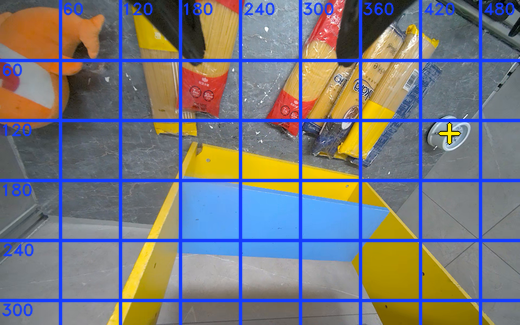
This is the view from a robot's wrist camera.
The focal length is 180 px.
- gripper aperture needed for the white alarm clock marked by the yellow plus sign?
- About 9.8 cm across.
